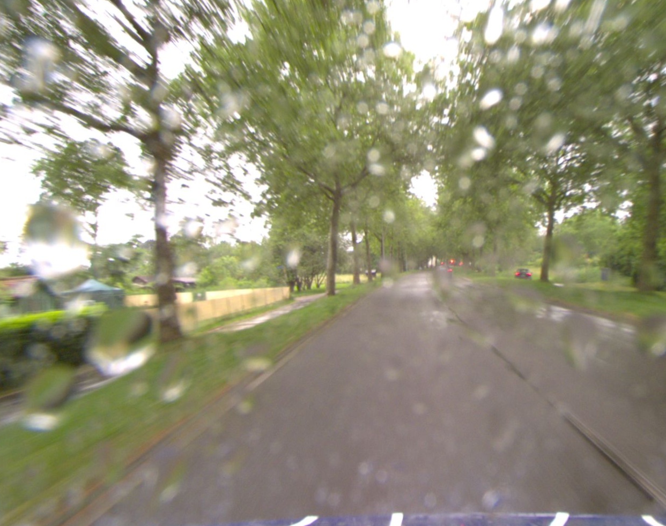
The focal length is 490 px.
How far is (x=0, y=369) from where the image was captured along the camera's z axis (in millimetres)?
13862

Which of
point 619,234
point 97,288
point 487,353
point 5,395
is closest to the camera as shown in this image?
point 487,353

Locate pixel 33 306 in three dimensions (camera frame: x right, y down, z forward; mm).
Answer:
(-16255, 2428, 29714)

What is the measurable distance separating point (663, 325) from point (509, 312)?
5315 millimetres

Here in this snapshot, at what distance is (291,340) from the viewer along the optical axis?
10.9 meters

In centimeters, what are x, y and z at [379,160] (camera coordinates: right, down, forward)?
(276, -559, 2673)

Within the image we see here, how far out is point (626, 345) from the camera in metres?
8.22

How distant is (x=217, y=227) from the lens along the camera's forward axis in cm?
1494

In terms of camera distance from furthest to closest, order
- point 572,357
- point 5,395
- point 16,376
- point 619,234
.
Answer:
point 619,234, point 16,376, point 5,395, point 572,357

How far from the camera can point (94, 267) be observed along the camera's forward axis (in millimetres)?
41104

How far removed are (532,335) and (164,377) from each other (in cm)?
714

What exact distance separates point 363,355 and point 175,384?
339 centimetres

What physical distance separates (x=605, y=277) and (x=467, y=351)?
3909 cm

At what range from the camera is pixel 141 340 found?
69.4 feet

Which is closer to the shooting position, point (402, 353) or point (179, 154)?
point (402, 353)

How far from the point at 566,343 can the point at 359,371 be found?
4115 mm

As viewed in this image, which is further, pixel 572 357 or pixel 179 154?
pixel 179 154

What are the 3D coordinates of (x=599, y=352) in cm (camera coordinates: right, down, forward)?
(472, 158, 800)

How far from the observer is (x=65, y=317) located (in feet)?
55.0

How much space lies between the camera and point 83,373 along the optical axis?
1613 centimetres

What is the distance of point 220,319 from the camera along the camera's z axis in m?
28.9

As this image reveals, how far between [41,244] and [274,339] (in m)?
39.7

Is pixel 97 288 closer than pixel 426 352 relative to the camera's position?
No
